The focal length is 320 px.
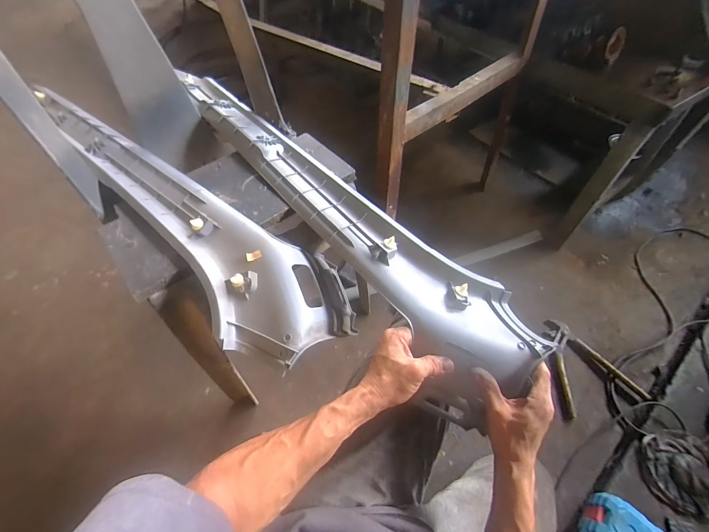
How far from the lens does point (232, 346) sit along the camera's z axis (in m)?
0.409

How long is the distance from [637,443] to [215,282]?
896mm

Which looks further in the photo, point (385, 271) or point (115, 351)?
point (115, 351)

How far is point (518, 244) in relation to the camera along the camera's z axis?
1.046 metres

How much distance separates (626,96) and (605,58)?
12.1cm

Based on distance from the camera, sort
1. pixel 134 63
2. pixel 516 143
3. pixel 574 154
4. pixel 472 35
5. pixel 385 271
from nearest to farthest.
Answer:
pixel 385 271, pixel 134 63, pixel 472 35, pixel 574 154, pixel 516 143

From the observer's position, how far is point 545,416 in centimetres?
36.7

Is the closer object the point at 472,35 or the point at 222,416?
the point at 222,416

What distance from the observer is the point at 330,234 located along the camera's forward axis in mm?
483

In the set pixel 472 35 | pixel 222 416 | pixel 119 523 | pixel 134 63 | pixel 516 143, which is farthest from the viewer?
pixel 516 143

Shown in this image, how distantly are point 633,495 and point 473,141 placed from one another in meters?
1.091

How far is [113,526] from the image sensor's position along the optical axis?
20.9 cm

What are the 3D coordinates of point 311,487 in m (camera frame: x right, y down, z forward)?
(-0.054, 0.274, 0.395)

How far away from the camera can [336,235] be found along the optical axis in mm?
479

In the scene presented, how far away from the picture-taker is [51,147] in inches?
18.28

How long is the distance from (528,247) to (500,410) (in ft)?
2.469

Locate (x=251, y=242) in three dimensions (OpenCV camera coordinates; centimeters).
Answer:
(-15.0, -3.4, 46.6)

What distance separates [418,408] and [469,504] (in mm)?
187

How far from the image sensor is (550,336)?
809mm

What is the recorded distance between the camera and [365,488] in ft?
1.325

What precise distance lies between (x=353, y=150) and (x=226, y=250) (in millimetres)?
1157

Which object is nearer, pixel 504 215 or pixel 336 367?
pixel 336 367

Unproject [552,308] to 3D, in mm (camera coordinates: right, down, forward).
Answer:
(547, 118, 881)
